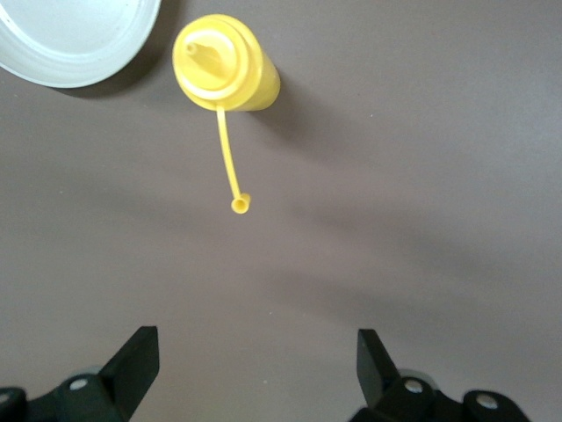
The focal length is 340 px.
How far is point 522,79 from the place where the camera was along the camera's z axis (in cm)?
29.4

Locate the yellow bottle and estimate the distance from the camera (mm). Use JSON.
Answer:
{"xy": [226, 63], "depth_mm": 166}

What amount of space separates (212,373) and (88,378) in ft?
1.103

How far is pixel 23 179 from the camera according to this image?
14.02 inches

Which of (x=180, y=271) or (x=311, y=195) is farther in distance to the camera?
(x=180, y=271)

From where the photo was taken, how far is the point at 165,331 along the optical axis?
0.399m

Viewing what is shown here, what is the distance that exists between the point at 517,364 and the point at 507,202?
0.193 metres

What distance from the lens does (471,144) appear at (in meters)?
0.313

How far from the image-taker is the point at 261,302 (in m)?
0.378

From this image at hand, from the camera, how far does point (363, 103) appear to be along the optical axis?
0.308 m

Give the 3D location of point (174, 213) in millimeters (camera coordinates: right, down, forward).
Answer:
(-114, 1, 355)

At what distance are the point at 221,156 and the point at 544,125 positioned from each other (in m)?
0.299

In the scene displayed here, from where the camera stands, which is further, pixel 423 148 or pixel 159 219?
pixel 159 219

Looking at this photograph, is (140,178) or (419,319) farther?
(419,319)

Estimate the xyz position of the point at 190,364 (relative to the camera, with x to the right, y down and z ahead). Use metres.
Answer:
(-0.112, 0.185, 0.411)

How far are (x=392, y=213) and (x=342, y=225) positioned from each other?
51 millimetres

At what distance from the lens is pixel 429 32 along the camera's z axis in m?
0.288

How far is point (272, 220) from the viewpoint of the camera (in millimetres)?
348
